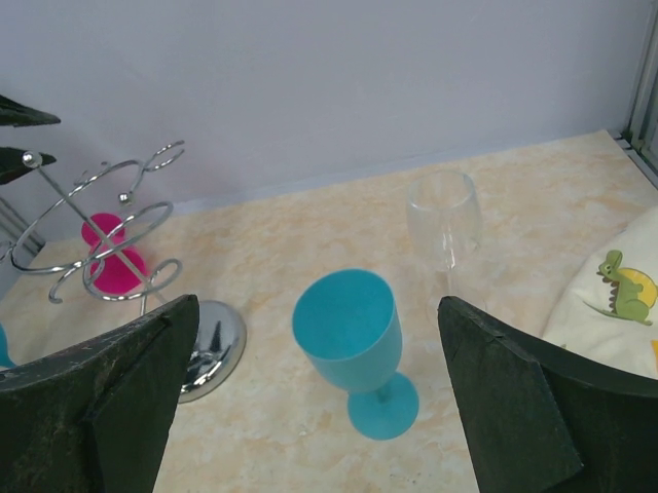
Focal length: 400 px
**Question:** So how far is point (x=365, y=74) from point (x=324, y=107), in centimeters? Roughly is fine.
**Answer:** Looks like 8 cm.

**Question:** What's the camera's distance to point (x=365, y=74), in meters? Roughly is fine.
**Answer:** It's about 0.61 m away.

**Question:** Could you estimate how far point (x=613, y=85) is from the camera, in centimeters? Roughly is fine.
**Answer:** Looks like 59 cm.

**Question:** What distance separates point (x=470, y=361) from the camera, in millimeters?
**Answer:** 120 mm.

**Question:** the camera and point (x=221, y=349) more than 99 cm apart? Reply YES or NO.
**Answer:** NO

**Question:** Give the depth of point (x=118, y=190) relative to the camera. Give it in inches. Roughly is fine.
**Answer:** It's 32 in away.

